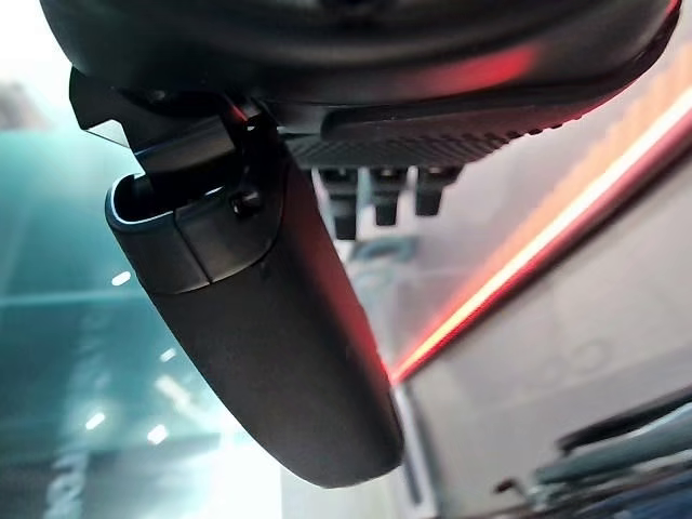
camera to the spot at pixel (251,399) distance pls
0.069 m.

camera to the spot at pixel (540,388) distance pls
0.936 m.

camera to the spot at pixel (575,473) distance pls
0.345 m.

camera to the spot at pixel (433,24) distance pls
0.043 m.

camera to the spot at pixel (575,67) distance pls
0.052 m.

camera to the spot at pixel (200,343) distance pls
0.064 m.

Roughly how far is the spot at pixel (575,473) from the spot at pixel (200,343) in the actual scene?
0.445 m.

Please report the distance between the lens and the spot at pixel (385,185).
0.134 m.

